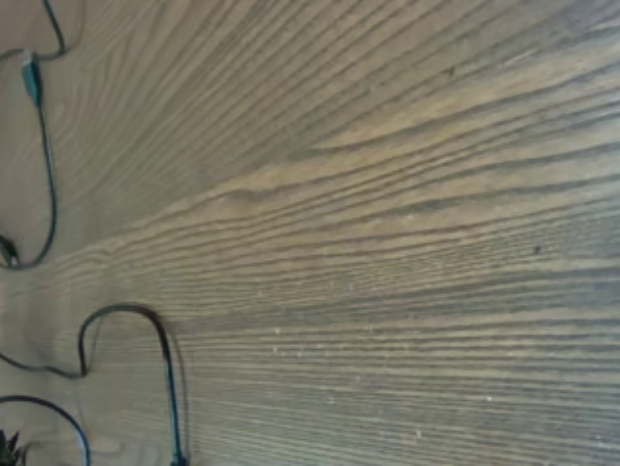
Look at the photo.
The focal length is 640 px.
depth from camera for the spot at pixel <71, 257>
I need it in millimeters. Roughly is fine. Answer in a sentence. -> The distance between the lens and the spot at pixel <71, 257> is 552 mm.
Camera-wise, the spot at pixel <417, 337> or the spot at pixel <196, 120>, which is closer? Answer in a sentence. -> Of the spot at pixel <417, 337> and the spot at pixel <196, 120>, the shallower in depth is the spot at pixel <417, 337>.
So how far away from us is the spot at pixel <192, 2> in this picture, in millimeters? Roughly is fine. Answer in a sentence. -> The range from the camera to the spot at pixel <192, 2> is 364 mm.
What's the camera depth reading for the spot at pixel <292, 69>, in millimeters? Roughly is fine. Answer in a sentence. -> Measured from the camera, the spot at pixel <292, 69> is 305 mm away.
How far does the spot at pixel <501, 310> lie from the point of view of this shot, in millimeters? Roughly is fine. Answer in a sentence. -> The camera depth at the spot at pixel <501, 310> is 232 mm.
